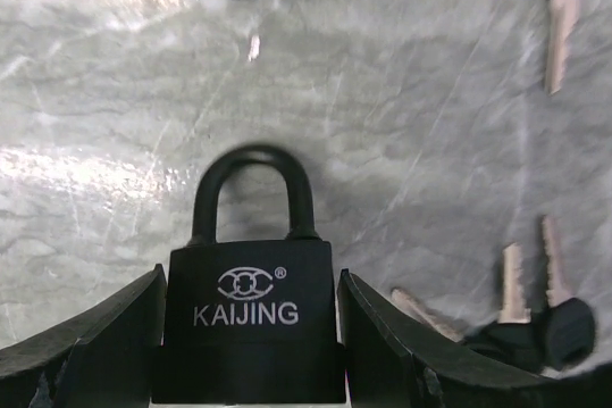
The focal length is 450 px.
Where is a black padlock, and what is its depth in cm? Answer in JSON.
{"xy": [250, 335], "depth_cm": 12.1}
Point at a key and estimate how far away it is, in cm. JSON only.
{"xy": [568, 325], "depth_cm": 17.3}
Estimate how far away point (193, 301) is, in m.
0.13
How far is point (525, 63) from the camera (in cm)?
14.9
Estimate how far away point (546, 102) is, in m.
0.15
